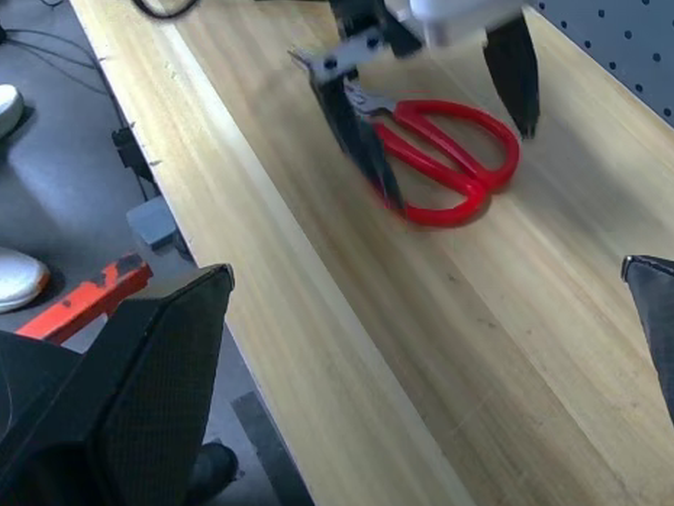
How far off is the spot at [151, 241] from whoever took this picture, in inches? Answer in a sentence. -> The estimated depth of the spot at [151, 241] from the camera is 42.7 in.
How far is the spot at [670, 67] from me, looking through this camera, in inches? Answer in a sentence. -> Looking through the camera, the spot at [670, 67] is about 12.6 in away.
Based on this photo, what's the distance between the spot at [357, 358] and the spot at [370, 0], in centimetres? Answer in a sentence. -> In the real scene, the spot at [357, 358] and the spot at [370, 0] are separated by 15.2 cm, point to point.
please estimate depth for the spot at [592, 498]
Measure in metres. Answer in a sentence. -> The spot at [592, 498] appears at a camera distance of 0.228 m.
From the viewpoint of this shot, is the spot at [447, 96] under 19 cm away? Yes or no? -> No
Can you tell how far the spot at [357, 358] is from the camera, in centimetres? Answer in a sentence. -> Measured from the camera, the spot at [357, 358] is 26.0 cm away.
